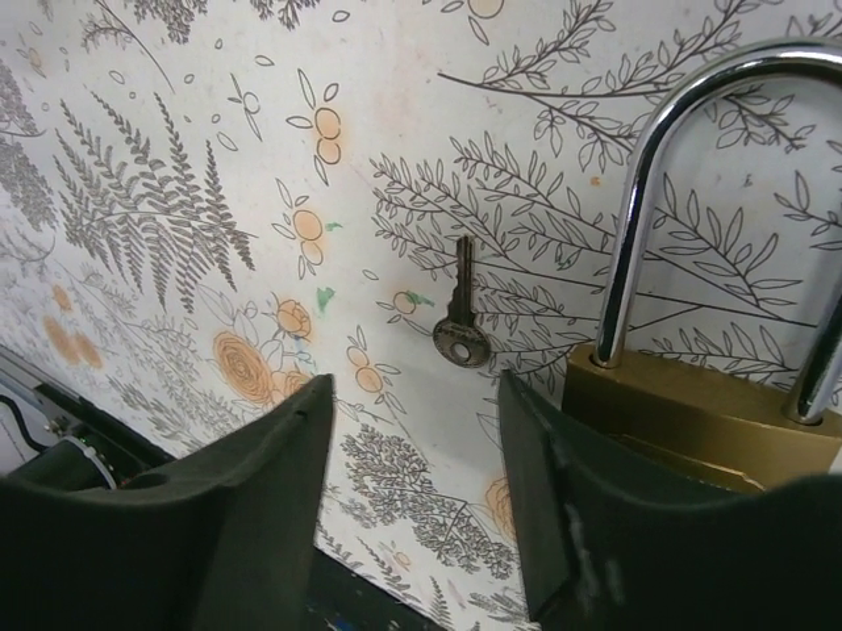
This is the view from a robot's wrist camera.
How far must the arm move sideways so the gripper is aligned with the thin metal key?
Right 1.4 centimeters.
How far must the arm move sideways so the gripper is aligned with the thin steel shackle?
Right 6.5 centimeters.
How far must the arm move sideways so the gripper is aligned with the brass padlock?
Right 6.8 centimeters.
